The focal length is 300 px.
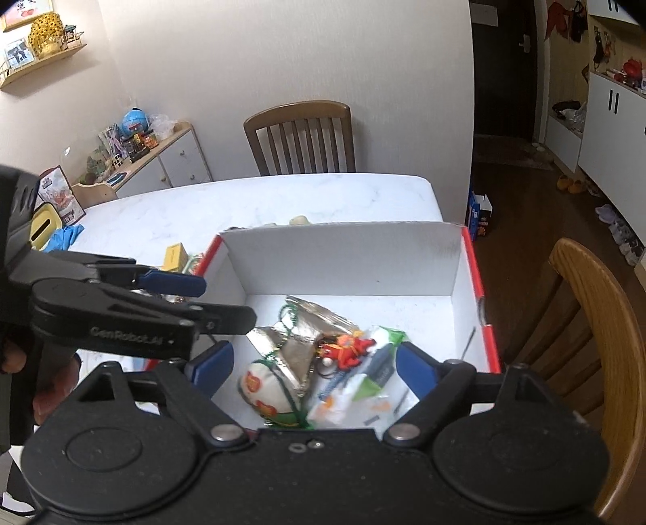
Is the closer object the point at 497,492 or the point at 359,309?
the point at 497,492

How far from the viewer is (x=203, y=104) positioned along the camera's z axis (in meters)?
1.181

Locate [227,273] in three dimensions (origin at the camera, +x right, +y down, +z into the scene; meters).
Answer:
(-0.111, -0.003, 0.361)

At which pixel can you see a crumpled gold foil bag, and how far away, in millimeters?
(299, 343), 300 millimeters

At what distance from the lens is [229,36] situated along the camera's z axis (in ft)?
3.053

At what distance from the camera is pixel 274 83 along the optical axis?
1083mm

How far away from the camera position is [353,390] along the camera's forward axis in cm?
23.6

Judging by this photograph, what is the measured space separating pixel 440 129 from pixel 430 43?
388 mm

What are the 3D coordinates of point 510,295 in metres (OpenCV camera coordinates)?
(0.898, 0.091, 1.186)

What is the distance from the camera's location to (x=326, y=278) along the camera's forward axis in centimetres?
37.0

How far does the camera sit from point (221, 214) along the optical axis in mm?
596

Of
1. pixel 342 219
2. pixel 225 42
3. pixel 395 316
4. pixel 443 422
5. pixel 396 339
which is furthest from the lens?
pixel 225 42

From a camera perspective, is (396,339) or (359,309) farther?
(359,309)

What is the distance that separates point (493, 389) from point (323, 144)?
1.268 m

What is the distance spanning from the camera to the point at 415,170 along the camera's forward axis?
1268mm

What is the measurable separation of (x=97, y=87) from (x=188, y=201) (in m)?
1.077

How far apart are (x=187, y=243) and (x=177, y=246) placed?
0.194ft

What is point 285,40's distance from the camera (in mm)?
931
